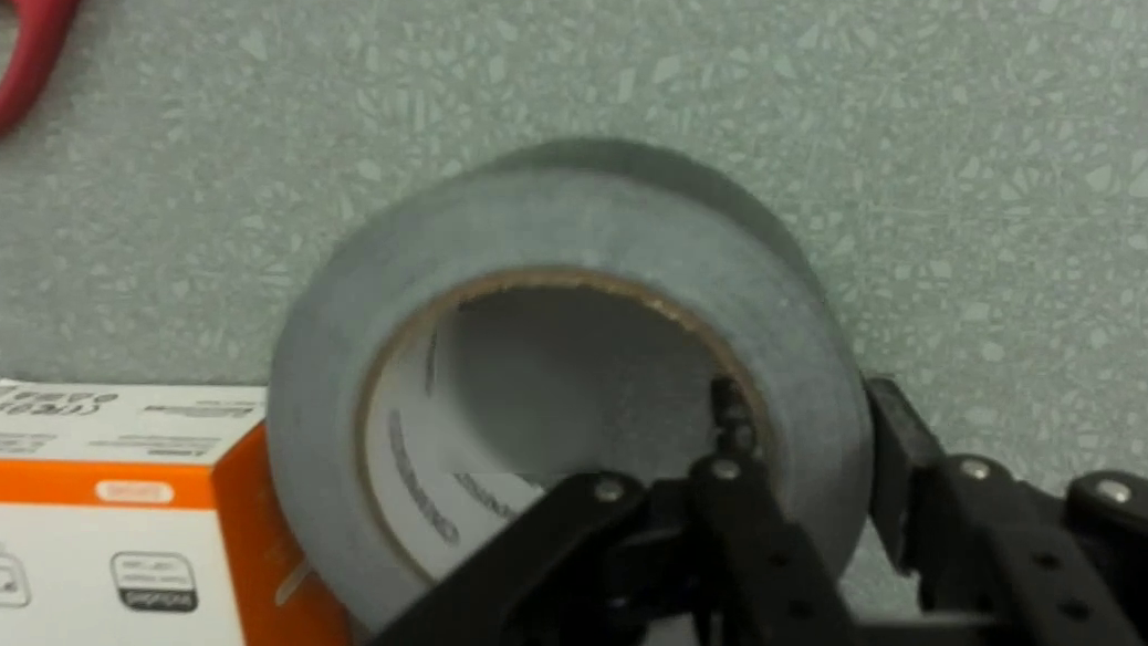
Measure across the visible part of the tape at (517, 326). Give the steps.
Physical size ≈ 10.4 cm
Edges: (268, 410), (844, 339)
Size in pixels = √((844 − 268)² + (410 − 339)²) = 580 px
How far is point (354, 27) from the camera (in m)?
0.182
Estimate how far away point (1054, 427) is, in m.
0.198
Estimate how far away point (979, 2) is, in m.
0.169
